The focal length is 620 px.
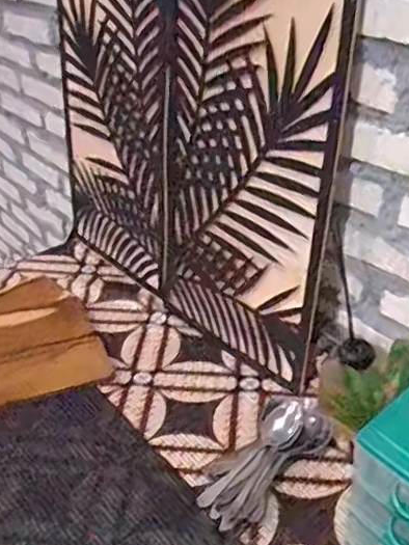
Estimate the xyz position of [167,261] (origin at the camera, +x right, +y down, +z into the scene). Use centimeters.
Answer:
(-6.3, -1.9, 106.9)

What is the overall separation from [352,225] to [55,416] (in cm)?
48.2

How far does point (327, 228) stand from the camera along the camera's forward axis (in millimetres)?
775

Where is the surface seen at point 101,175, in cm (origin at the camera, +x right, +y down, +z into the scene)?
(-19.1, -17.8, 115.7)

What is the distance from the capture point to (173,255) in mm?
1053

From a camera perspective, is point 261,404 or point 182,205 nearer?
point 261,404

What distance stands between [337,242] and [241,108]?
21.6 centimetres

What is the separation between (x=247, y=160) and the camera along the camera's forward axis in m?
0.84

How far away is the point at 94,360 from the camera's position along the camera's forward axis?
37.96 inches

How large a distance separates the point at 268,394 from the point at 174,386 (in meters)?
0.14

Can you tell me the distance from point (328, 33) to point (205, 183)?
30.8cm

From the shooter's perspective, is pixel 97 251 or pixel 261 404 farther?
pixel 97 251

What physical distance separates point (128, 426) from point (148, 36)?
562 millimetres

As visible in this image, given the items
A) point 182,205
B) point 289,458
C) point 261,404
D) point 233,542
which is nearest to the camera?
point 233,542

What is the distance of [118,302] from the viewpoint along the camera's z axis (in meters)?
1.09

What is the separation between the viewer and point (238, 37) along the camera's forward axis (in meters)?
0.79

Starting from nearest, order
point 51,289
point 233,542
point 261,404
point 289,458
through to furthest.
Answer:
point 233,542, point 289,458, point 261,404, point 51,289

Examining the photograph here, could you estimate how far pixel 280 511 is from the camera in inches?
28.43

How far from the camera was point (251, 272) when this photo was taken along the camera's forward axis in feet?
2.91

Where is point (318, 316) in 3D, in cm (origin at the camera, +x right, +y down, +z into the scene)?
(15.0, 5.8, 82.6)

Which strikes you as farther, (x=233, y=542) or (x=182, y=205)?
(x=182, y=205)

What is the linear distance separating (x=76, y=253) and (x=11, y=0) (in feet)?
2.48

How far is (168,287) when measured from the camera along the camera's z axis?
108.5cm
